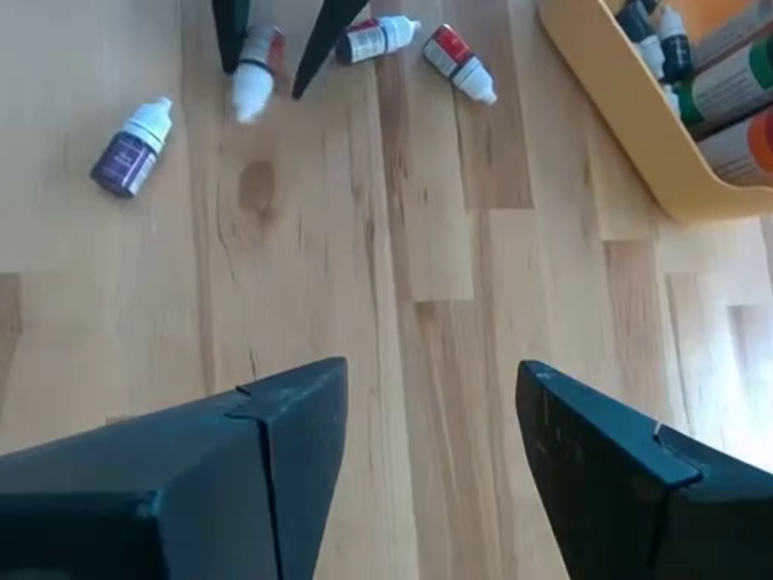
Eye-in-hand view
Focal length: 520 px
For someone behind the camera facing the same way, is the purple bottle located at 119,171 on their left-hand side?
yes
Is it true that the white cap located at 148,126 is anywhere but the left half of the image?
no
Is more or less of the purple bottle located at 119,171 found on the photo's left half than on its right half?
more
